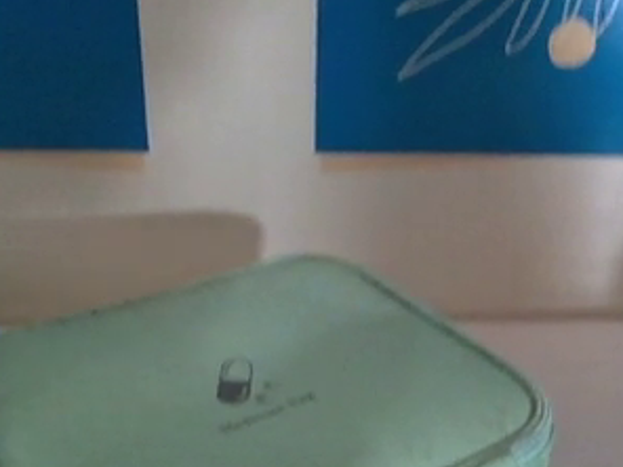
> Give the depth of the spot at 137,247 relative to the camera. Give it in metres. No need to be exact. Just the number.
0.66
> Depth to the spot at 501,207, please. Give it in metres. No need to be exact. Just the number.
0.65
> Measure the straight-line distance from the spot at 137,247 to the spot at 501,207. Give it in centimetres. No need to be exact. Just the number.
29
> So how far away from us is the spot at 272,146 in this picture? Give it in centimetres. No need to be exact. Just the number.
63
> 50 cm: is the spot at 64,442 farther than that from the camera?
No
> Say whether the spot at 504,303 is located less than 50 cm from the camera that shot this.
No
